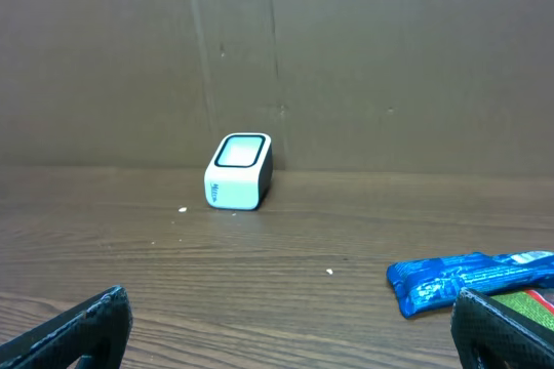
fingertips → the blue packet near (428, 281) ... 0.27 meters
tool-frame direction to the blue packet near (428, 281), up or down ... down
